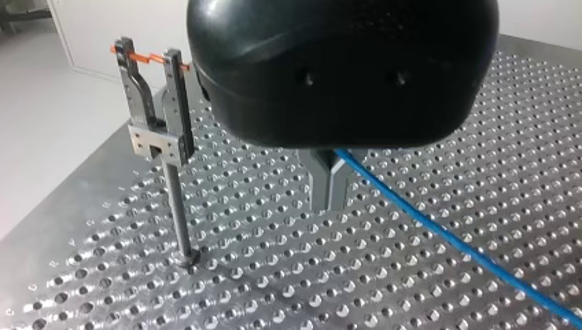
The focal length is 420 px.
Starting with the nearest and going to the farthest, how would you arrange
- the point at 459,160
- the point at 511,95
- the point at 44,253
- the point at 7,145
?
the point at 44,253
the point at 459,160
the point at 511,95
the point at 7,145

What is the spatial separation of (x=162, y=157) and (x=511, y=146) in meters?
0.37

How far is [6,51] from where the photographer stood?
69.22 inches

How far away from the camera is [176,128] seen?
21.9 cm

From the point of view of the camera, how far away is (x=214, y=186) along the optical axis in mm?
366

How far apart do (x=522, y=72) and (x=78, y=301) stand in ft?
1.86

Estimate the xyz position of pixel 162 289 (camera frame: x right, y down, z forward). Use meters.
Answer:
(-0.092, 0.080, 0.293)

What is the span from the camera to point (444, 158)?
41.7cm

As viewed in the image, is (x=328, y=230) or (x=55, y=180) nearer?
(x=328, y=230)

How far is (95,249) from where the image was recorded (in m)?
0.31

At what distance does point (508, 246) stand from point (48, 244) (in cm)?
36.0

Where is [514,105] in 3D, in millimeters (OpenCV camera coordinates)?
(260, -82, 497)

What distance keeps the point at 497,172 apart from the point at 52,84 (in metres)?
1.69

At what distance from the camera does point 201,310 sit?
11.21 inches

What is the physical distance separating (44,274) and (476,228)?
0.34 metres

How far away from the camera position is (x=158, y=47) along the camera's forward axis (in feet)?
4.84

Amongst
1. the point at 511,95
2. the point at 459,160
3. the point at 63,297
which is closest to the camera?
the point at 63,297

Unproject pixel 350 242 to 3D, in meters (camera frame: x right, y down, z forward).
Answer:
(0.045, 0.055, 0.334)

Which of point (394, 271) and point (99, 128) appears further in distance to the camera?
point (99, 128)

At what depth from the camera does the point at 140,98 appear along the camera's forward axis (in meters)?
0.21

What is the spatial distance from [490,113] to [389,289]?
277mm

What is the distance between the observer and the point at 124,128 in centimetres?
41.2

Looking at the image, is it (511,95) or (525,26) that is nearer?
(511,95)
